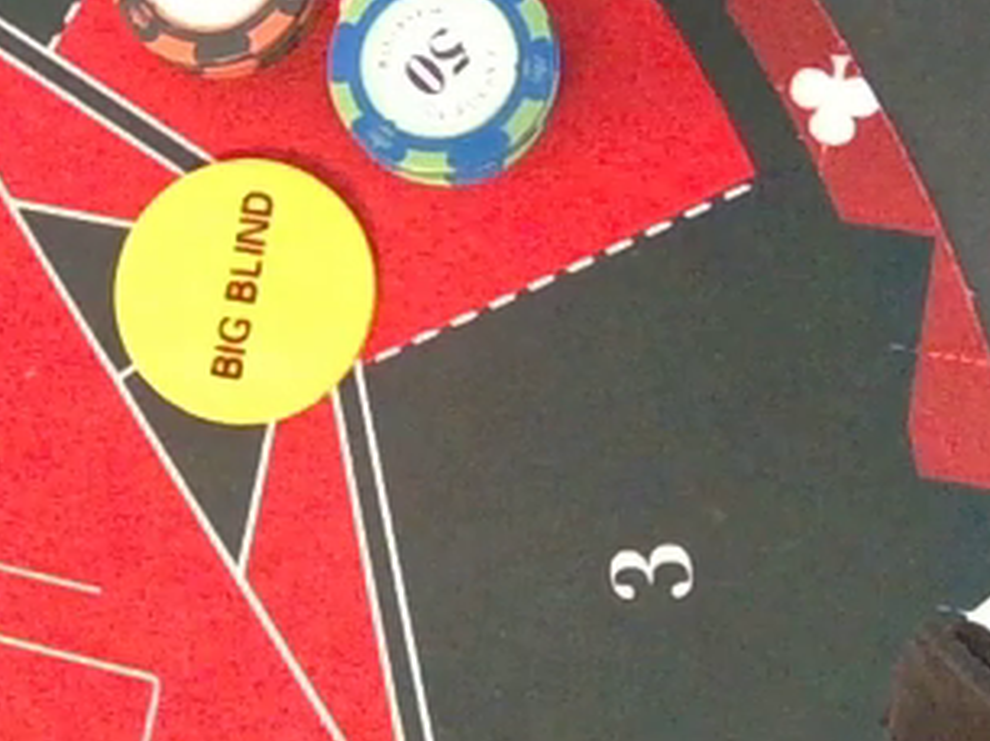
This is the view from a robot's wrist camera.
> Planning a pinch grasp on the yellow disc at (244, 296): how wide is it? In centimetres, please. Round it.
I'd put it at 5 centimeters.
